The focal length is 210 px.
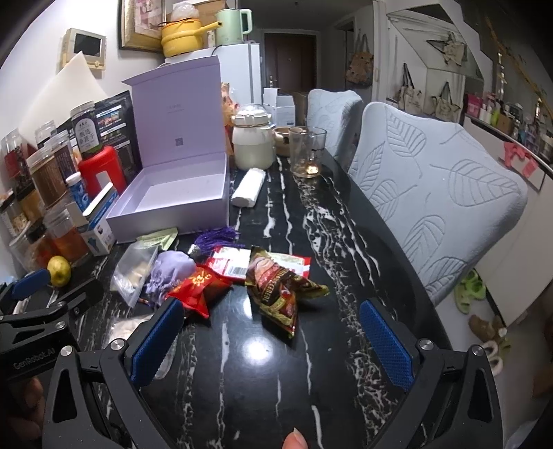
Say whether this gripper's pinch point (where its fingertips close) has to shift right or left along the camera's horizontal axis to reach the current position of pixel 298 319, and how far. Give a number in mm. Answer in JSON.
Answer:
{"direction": "right", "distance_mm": 29}

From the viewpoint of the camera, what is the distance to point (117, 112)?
35.6 centimetres

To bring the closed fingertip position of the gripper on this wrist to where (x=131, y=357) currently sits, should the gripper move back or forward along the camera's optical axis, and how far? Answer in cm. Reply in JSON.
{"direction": "back", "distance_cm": 7.1}

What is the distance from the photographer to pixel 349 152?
636mm

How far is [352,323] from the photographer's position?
0.217m

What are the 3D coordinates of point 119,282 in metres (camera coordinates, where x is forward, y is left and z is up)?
(0.226, 0.205, -0.062)

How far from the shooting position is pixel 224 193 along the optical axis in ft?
1.119

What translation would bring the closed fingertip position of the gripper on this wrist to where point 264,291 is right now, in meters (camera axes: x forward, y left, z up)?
(0.073, 0.008, -0.018)

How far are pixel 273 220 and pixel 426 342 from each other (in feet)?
1.030

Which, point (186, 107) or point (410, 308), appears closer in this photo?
point (410, 308)

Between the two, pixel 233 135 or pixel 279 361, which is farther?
pixel 233 135

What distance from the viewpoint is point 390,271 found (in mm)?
269

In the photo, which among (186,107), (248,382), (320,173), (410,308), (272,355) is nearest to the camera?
(248,382)

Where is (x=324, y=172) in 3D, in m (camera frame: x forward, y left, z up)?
(0.508, -0.130, 0.159)

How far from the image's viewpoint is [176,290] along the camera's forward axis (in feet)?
0.717

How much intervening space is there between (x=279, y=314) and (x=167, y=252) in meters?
0.171

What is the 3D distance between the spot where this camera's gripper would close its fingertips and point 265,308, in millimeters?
79

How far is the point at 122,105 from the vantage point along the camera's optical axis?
35.8 centimetres

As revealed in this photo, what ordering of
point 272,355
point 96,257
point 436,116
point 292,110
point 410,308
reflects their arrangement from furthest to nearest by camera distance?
point 436,116 → point 292,110 → point 96,257 → point 410,308 → point 272,355

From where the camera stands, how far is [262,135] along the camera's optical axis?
44.1 cm

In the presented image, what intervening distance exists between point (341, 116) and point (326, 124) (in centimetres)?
20.2

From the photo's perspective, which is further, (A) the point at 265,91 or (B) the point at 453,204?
(A) the point at 265,91

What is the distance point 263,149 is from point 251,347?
41.2 cm

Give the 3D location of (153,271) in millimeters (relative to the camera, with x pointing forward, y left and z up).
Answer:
(238, 151, -46)

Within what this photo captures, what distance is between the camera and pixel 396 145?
386 mm

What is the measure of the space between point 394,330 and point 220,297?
21.3cm

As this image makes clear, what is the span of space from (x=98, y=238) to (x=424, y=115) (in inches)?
101.87
